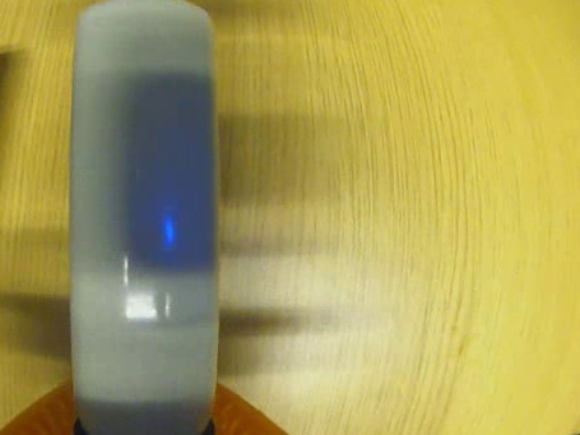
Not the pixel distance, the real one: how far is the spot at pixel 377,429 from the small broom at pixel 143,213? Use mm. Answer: About 172mm.
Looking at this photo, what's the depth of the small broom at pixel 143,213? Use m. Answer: About 0.087m.
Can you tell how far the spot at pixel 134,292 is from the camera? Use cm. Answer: About 8.6cm.
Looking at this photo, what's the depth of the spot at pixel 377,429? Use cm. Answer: About 17.9cm.
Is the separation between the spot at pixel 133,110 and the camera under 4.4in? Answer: Yes.
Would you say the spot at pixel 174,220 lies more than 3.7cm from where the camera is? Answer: Yes.
